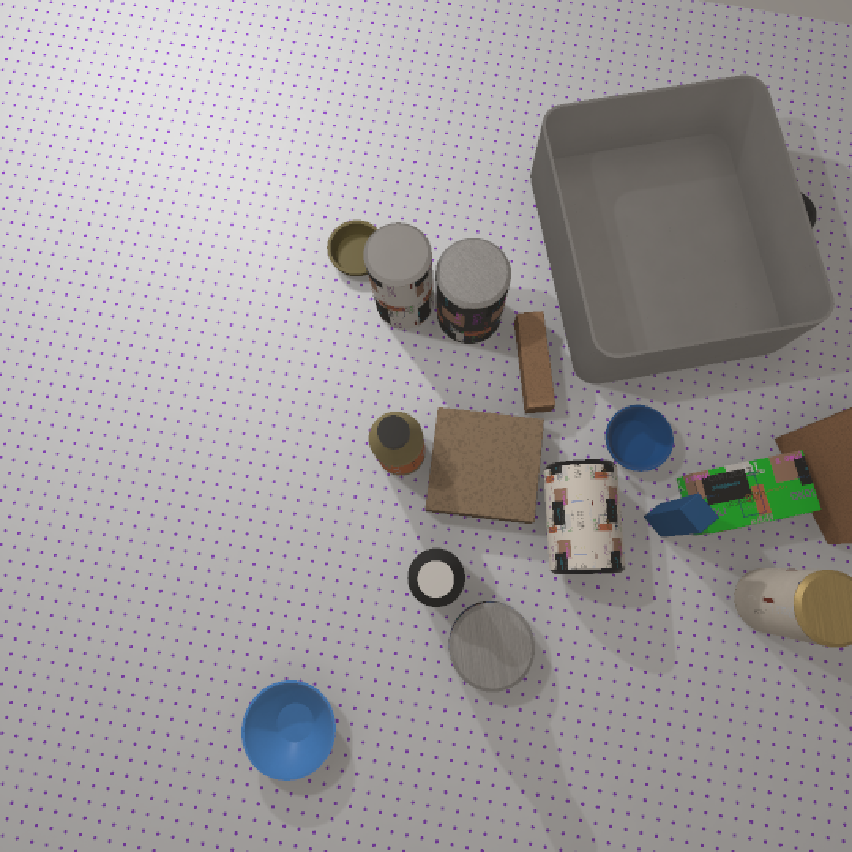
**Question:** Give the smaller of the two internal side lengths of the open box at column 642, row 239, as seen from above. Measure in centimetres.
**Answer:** 23.8

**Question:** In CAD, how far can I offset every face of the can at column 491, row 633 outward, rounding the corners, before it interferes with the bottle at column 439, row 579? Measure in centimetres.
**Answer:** 1.9

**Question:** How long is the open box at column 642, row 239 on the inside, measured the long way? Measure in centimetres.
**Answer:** 27.7

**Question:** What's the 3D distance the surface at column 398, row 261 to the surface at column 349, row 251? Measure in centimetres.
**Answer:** 15.3

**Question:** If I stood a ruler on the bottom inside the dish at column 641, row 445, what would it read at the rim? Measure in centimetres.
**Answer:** 2.2

